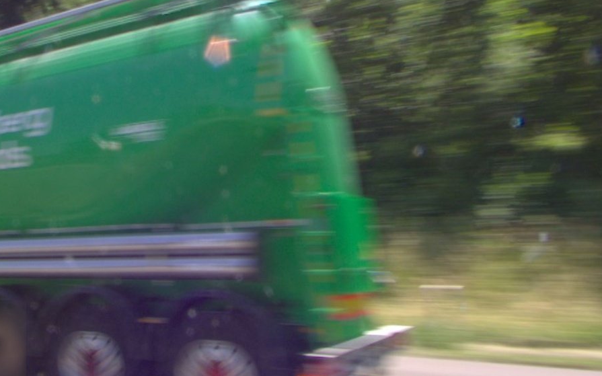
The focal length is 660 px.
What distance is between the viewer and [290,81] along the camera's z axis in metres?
5.12

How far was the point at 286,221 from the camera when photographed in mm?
5734

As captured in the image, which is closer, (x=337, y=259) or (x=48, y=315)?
(x=337, y=259)

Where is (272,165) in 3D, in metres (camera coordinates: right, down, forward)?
(-0.25, -0.17, 5.37)

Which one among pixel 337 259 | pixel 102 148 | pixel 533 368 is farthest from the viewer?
pixel 533 368

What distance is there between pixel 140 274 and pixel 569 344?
8589 millimetres

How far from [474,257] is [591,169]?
4.42 metres

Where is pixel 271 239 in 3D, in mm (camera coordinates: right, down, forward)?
(-236, 377, 5121)

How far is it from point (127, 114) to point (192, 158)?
774mm

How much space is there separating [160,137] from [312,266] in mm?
1685

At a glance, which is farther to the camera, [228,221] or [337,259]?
[228,221]

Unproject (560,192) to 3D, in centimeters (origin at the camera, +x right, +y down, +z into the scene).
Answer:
(580, 16, 1668)

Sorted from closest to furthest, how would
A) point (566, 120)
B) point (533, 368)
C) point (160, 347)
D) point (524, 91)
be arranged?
1. point (160, 347)
2. point (533, 368)
3. point (566, 120)
4. point (524, 91)

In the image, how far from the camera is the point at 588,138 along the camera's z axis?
1937 centimetres

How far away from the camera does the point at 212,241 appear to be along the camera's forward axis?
528cm

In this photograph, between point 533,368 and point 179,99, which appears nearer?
point 179,99

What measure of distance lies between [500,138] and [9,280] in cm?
1483

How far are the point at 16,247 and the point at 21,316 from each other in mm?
662

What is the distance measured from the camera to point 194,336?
5254 mm

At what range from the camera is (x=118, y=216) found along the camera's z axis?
5.89 m

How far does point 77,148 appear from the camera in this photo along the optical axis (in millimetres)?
5870

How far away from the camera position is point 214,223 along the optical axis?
5.63 metres

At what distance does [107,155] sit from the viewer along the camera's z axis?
18.8 feet
